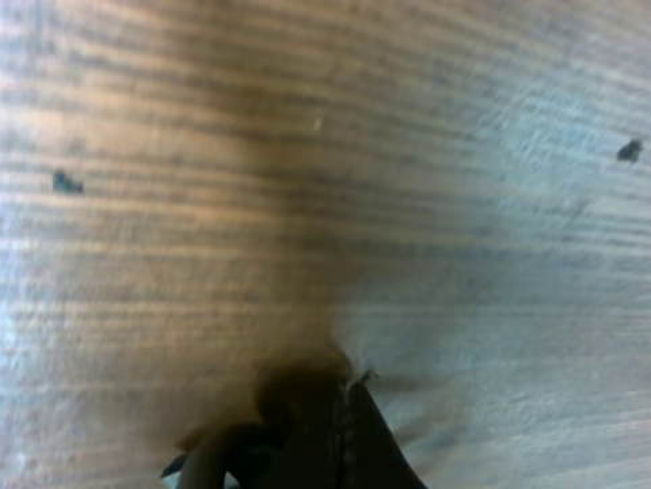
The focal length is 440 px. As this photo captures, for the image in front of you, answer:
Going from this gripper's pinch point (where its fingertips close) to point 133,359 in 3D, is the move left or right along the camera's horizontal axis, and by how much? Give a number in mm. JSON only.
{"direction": "left", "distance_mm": 37}

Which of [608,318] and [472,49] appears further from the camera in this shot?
[608,318]

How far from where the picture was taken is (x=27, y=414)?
0.249 feet

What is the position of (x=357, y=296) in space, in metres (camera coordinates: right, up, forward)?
(0.006, -0.010, 0.087)

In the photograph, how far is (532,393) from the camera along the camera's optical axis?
4.67 inches

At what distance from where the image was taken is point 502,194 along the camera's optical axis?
0.088 meters

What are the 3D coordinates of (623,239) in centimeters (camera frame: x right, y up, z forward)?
(7.4, 0.1, 10.5)

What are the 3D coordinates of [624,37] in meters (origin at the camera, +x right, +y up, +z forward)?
(0.058, 0.040, 0.082)

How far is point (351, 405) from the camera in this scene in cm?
7.8

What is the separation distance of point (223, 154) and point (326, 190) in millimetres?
18

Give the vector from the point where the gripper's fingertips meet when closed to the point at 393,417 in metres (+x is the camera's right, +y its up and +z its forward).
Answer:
(0.013, -0.008, 0.010)

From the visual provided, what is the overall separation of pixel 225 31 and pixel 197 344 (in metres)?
0.052

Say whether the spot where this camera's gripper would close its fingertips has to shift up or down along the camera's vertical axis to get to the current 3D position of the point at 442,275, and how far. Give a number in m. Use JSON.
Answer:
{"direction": "up", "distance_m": 0.028}

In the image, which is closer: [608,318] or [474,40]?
[474,40]

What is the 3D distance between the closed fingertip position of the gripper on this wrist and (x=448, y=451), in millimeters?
43

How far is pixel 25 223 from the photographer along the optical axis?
6.4 cm

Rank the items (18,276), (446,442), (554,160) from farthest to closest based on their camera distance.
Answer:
1. (446,442)
2. (554,160)
3. (18,276)

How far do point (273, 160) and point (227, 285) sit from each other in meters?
0.023

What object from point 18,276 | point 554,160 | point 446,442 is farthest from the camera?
point 446,442

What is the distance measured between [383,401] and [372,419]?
0.030 metres

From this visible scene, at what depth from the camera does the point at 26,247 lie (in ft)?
0.215

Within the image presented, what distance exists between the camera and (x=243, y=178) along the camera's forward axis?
71mm

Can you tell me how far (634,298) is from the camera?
0.381ft

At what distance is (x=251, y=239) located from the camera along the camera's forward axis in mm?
76

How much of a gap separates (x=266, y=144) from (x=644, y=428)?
167mm

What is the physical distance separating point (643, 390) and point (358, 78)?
14.1 cm
